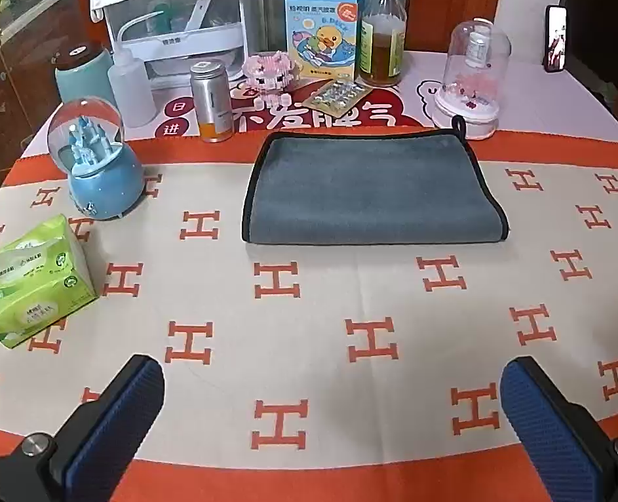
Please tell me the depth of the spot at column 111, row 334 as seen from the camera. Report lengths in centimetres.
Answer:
Around 37.4 centimetres.
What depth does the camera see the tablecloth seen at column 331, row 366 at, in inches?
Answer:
Around 13.9 inches.
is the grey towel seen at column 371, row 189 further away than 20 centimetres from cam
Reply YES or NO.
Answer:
YES.
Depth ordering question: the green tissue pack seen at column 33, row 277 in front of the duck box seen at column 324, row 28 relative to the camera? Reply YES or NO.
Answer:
YES.
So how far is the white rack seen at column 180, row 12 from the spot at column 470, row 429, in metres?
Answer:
Around 0.720 metres.
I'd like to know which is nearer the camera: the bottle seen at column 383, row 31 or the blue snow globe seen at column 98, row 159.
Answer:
The blue snow globe.
